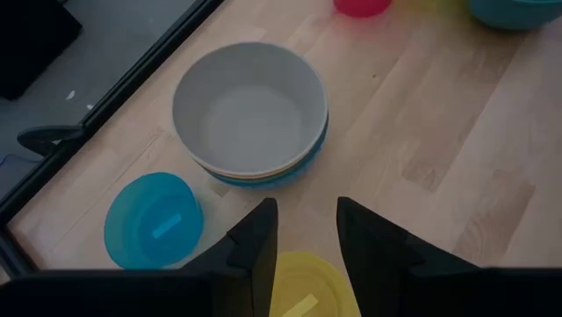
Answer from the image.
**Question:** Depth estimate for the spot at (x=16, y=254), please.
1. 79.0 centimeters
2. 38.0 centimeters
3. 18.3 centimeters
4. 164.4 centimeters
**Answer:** 2

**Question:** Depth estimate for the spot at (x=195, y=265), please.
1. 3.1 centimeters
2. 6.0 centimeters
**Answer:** 2

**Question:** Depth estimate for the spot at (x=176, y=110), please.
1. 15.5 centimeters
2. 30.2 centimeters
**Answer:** 2

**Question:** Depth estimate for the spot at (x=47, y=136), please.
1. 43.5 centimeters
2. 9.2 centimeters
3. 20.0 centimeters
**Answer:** 1

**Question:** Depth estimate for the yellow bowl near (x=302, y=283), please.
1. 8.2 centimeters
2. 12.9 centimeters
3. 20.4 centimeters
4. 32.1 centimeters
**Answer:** 4

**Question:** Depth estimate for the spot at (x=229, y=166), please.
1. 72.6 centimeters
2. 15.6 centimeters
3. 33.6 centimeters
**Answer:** 3

